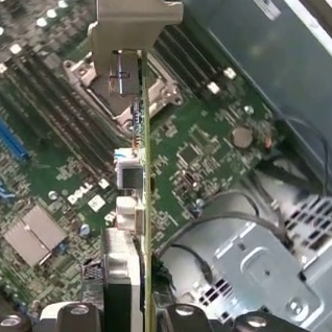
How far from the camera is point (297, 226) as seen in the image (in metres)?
0.41

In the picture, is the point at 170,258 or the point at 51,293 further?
the point at 170,258

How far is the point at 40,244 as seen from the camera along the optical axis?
37.8cm

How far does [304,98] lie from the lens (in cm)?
35.4

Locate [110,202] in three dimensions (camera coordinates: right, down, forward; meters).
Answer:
(-0.055, 0.035, 0.396)

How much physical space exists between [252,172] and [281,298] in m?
0.14

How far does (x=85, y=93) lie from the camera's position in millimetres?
387

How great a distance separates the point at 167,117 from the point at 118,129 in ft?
0.16

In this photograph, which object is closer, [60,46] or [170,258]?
[60,46]

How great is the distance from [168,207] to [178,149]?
5.7 cm

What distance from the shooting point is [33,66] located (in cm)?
37.6

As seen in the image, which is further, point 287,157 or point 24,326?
point 287,157

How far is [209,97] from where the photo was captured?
39.1cm

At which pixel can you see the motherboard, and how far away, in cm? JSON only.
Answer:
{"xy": [188, 150], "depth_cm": 40.8}

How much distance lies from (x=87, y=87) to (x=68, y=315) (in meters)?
0.31

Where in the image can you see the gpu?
(139, 204)

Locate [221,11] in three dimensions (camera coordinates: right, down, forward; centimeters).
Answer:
(4.6, -13.2, 35.5)

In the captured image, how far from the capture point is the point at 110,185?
39.2 cm

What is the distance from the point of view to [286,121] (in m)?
0.42
